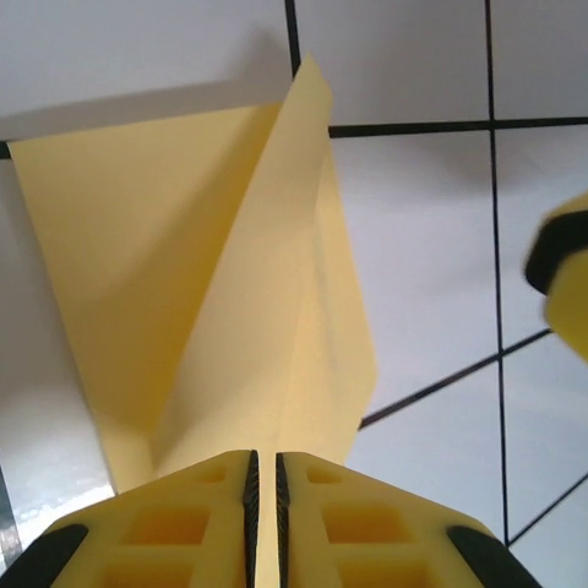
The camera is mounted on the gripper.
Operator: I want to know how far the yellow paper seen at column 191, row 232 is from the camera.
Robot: about 12.9 cm
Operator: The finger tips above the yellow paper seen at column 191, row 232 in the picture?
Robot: no
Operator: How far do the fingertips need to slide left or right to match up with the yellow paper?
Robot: 2.0 cm to the left
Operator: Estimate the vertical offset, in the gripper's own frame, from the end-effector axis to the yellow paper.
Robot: 3.0 cm up
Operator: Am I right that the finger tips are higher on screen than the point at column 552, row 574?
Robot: yes
